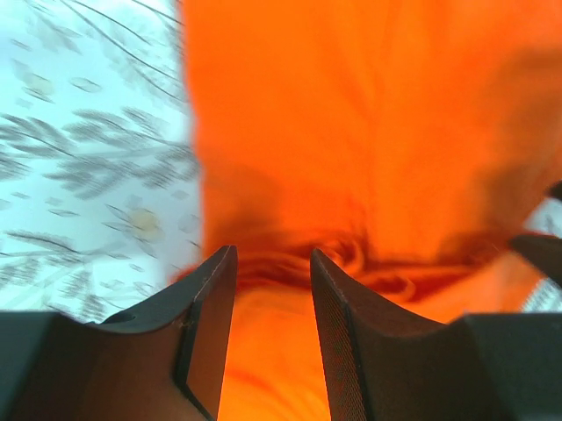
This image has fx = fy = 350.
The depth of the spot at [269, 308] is 7.2 in.
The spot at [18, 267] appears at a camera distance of 6.2 in.
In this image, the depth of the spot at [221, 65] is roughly 5.6 in.
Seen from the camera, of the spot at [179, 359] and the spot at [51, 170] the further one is the spot at [51, 170].
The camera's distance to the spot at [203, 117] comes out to 5.9 in.
